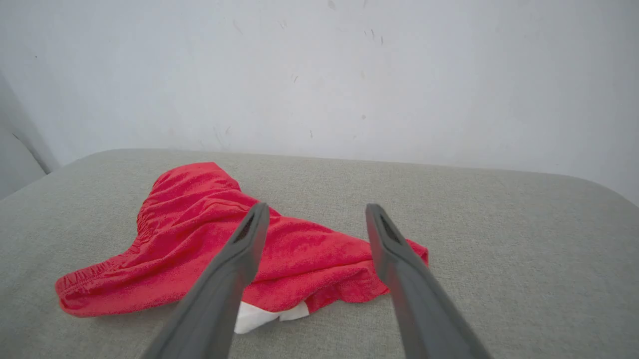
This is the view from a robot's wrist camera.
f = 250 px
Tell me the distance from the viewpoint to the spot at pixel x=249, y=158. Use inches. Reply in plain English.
Roughly 18.8 in.

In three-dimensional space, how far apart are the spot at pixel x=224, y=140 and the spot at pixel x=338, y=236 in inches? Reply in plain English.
Roughly 21.4 in.

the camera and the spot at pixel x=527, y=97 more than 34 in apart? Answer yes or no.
no

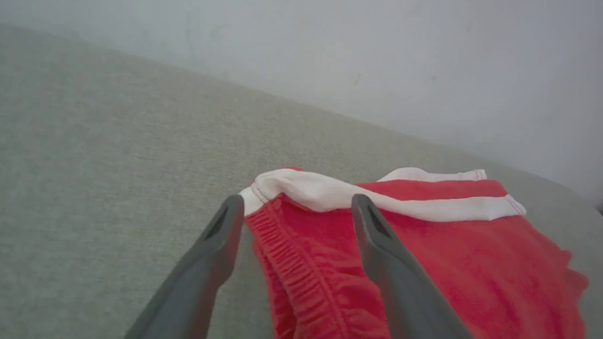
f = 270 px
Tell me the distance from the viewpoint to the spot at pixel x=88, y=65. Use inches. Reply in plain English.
Roughly 9.1 in.

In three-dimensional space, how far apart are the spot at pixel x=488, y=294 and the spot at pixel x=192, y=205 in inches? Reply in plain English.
Roughly 8.5 in.

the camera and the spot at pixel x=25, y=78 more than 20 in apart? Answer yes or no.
no

